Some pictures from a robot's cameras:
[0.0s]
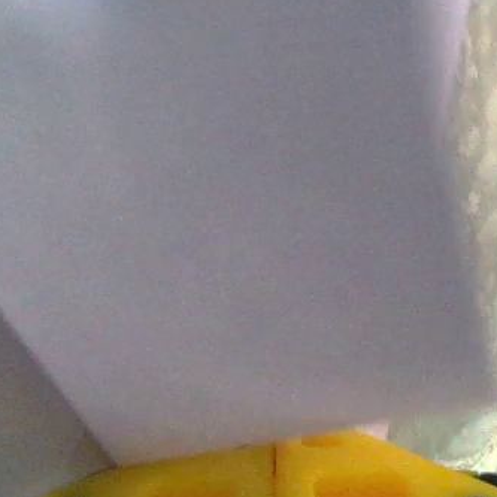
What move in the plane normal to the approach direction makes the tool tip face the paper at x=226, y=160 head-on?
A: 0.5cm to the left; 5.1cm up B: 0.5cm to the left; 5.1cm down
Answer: A
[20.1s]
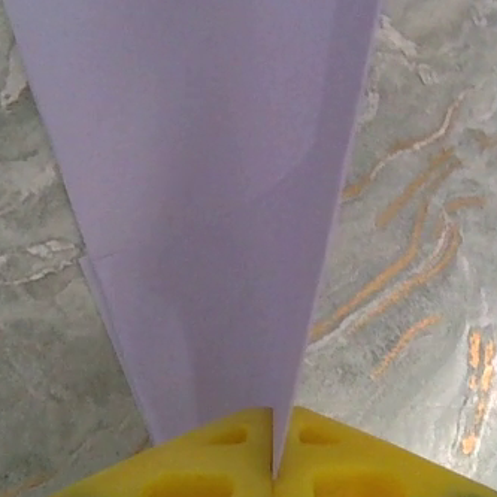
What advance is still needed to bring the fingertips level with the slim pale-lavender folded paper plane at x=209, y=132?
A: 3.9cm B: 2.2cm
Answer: A
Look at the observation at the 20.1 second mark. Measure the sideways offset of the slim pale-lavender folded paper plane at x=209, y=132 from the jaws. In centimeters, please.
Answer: 1.2cm to the left
